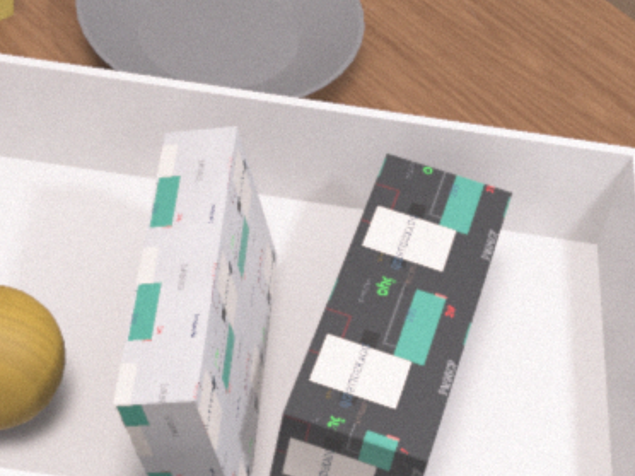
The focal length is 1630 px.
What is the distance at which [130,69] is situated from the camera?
94.7cm

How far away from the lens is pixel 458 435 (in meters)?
0.82

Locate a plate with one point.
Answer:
(221, 7)

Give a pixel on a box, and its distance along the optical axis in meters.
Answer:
(388, 345), 0.770 meters

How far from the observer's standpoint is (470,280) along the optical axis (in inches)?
31.67

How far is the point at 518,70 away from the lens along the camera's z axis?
102.2 cm

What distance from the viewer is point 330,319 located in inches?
30.52

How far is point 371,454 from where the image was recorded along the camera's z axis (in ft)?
2.42
